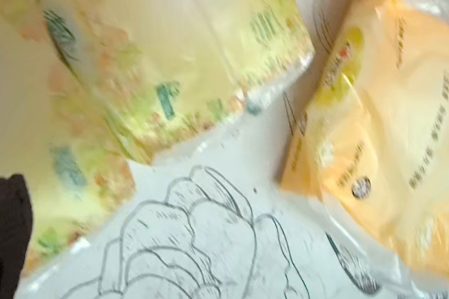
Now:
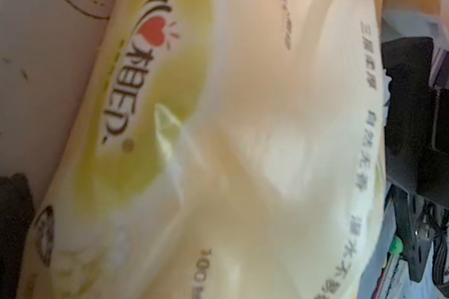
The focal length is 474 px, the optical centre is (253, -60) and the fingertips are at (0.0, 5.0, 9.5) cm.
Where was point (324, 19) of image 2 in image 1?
[421, 63]
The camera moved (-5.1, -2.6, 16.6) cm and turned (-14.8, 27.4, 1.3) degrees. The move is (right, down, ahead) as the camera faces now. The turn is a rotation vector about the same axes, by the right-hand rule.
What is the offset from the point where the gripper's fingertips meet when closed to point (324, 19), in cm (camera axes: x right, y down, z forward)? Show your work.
Match in image 1: (421, 63)
Lens distortion: small
Without the rotation = (421, 63) rotated by (14.8, -27.4, -1.3) degrees = (186, -68)
Parallax in x = 186 - 324 = -138 px
Pixels from centre = 186 - 253 = -67 px
Depth = (focal length × move right - pixels from centre × move ahead) / parallax = (474 × (-5.1) - (-67) × 16.6) / (-138) = (-2417.4 - (-1112.2)) / (-138) = -1305.2 / (-138) = 9.5 cm
Right of the camera = (x - centre x) × depth / focal length = (324 - 253) × 9.5 / 474 = 1.4 cm
Down from the camera = (y - centre y) × depth / focal length = (19 - (-60)) × 9.5 / 474 = 1.6 cm
From the fingertips = (right, down, depth) - fingertips = (1.4, 1.6, 9.5) - (0.0, 5.0, 9.5) = (1.4, -3.4, 0.0) cm
Between the fingers? no
